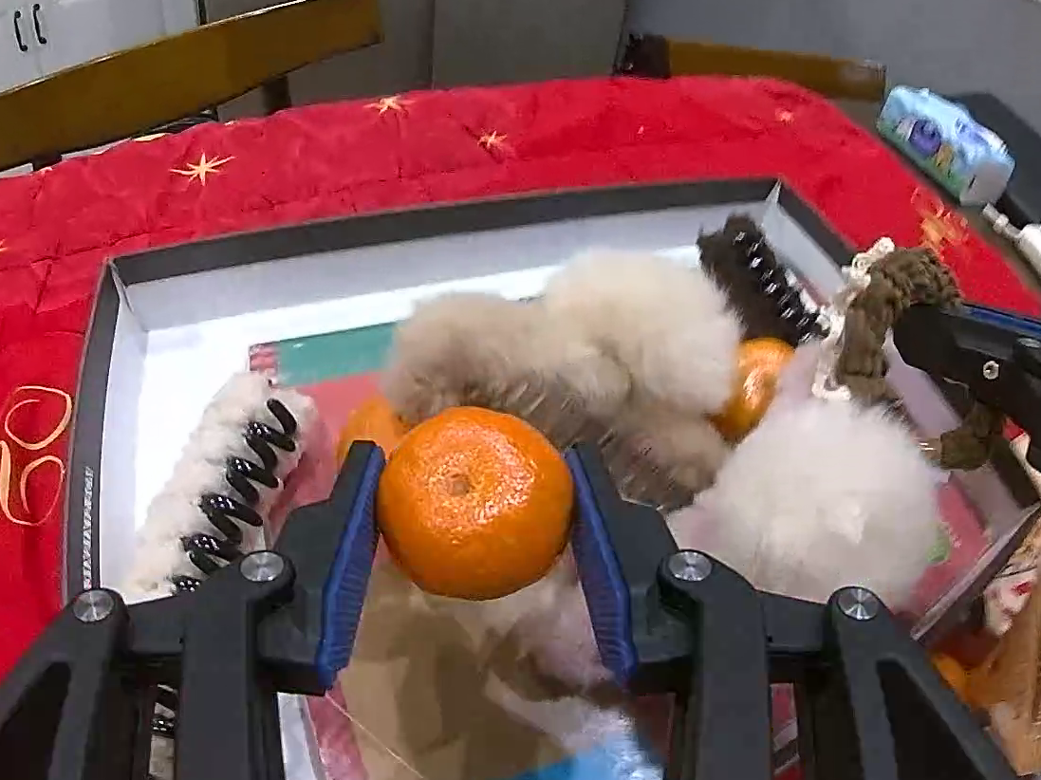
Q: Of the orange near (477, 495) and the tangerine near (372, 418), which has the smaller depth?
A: The orange.
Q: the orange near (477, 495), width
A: 3.6 centimeters.
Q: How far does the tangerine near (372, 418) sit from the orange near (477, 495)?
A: 5.5 centimeters.
